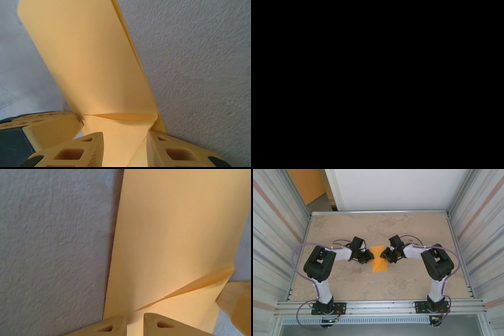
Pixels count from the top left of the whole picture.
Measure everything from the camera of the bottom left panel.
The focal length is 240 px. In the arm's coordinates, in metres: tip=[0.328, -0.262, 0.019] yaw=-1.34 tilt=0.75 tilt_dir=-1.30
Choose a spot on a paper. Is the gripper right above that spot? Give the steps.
Paper: at (195, 202)
Going straight down, the gripper lands at: (129, 321)
Offset right in the picture ≈ 0.035 m
Offset up in the picture ≈ 0.042 m
Picture right, in the arm's axes = (cos(yaw), sin(yaw)) = (cos(-1.34), sin(-1.34)) = (0.229, -0.973)
Picture up, in the arm's axes = (-sin(yaw), cos(yaw)) = (0.973, 0.229)
Move = offset right × picture right + offset up × picture up = 0.035 × (0.229, -0.973) + 0.042 × (0.973, 0.229) = (0.049, -0.024) m
Goal = tip + move = (0.328, -0.262) + (0.049, -0.024) = (0.377, -0.286) m
Distance to move = √(0.049² + (-0.024)²) = 0.055 m
Lined up (within 0.02 m)? 0.055 ≥ 0.02, so no
